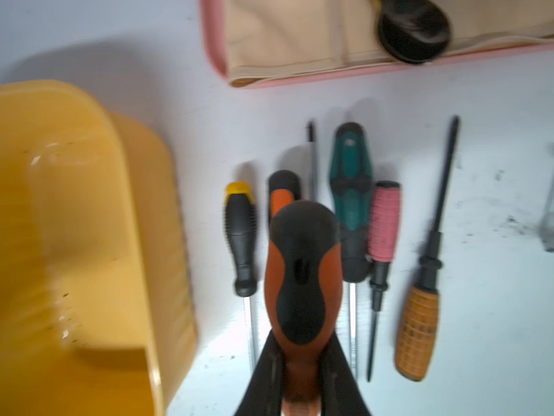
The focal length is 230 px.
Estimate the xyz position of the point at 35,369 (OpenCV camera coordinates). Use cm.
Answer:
(-20.2, 12.6, 21.6)

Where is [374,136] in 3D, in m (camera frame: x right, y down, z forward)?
(0.077, -0.052, 0.176)

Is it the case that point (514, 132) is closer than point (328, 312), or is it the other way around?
point (328, 312)

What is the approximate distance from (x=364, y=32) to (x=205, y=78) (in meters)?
0.128

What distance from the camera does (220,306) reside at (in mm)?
216

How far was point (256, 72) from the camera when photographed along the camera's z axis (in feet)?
0.540

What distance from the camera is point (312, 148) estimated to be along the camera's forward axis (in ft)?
0.597

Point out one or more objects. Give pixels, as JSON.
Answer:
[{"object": "orange-and-black screwdriver", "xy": [301, 287]}]

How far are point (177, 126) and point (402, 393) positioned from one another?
290 millimetres

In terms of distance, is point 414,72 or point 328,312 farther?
point 414,72

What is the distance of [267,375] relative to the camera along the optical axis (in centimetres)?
6.9

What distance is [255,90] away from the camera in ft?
0.622

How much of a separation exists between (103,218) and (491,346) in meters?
0.350

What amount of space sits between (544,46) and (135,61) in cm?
31.2

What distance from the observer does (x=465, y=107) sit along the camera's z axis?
0.162 metres

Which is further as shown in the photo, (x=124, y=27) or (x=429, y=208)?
(x=124, y=27)

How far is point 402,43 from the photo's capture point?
0.476 ft

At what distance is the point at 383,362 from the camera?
0.641 ft
